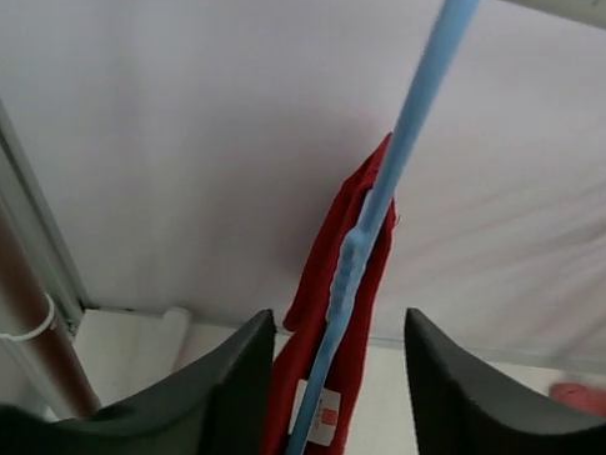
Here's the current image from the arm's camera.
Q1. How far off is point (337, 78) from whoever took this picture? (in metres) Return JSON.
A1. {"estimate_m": 0.325}

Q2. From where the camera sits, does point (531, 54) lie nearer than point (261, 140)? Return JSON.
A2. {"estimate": true}

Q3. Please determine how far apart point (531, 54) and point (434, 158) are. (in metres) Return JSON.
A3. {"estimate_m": 0.100}

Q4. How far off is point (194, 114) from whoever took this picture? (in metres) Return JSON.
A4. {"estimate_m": 0.358}

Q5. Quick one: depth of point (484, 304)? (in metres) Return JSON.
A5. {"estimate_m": 0.541}

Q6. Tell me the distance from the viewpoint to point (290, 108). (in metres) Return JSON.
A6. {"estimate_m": 0.347}

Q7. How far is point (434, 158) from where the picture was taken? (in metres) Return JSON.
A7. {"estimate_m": 0.371}

